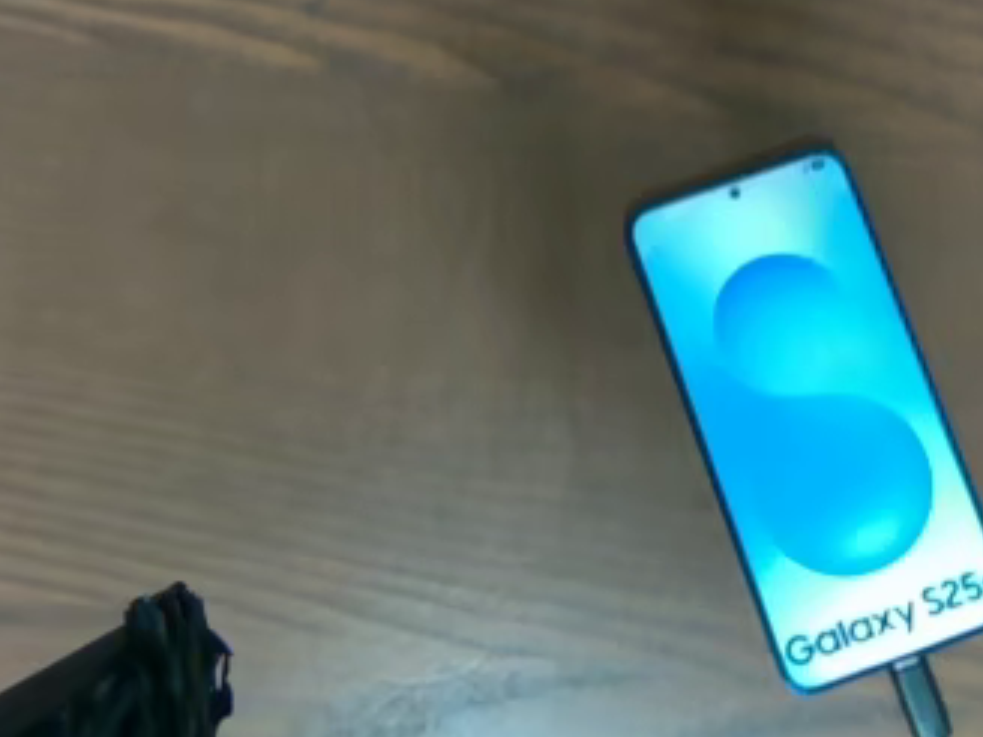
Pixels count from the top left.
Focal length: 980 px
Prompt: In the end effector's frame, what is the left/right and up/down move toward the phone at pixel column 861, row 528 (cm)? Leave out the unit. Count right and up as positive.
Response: (7.2, -11.1)

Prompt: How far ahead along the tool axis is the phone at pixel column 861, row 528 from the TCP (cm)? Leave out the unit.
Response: 16.8

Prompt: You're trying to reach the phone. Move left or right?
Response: right

